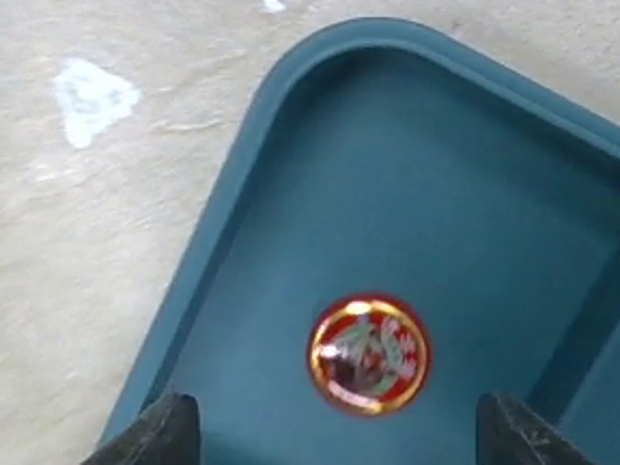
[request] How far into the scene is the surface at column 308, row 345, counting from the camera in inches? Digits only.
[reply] 7.8
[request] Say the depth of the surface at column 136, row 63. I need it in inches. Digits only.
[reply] 7.6
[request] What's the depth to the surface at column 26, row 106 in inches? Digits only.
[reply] 7.8
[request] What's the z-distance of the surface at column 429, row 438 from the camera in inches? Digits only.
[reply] 8.0
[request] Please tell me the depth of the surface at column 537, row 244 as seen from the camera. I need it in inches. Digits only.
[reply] 7.6
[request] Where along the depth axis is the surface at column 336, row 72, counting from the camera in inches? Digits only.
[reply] 7.4
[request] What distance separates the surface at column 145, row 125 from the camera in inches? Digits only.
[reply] 7.7
